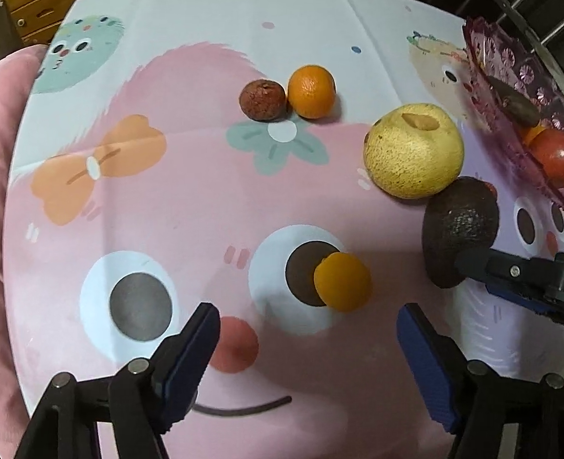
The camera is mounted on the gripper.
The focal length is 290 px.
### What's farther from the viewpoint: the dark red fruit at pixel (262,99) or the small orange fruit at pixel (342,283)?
the dark red fruit

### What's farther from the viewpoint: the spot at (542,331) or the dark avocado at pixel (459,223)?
the spot at (542,331)

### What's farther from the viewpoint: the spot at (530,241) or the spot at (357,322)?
the spot at (530,241)

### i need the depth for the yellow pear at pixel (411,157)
15.5 centimeters

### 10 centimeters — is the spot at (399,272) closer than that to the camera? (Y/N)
N

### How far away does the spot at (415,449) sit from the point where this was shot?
15.9 centimeters

